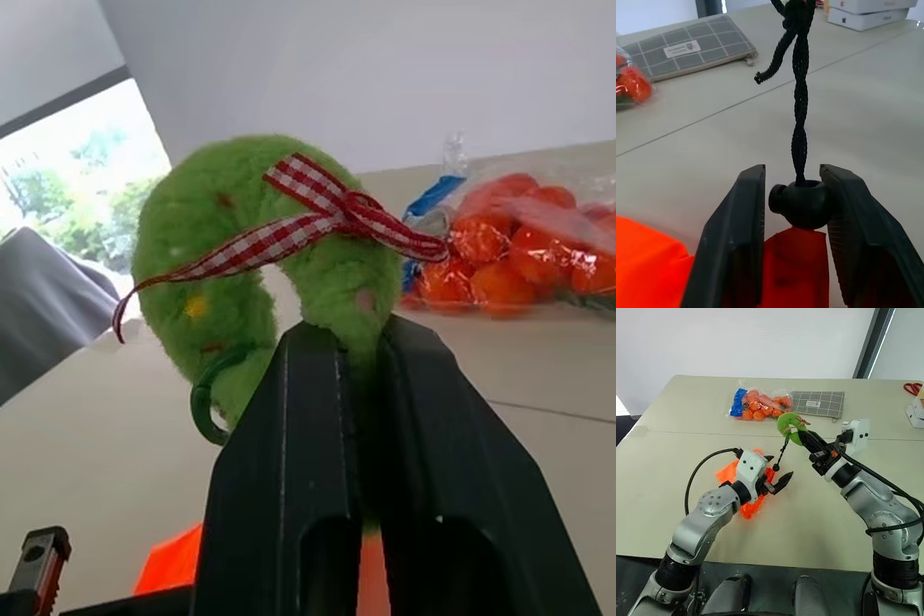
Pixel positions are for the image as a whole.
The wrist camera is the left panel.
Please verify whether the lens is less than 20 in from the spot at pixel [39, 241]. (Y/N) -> N
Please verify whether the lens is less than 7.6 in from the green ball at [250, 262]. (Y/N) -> Y
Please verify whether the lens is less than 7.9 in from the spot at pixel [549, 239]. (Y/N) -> N
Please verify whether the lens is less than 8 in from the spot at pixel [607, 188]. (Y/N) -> N
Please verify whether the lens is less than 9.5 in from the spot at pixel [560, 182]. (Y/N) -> N
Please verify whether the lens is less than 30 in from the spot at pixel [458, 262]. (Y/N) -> Y
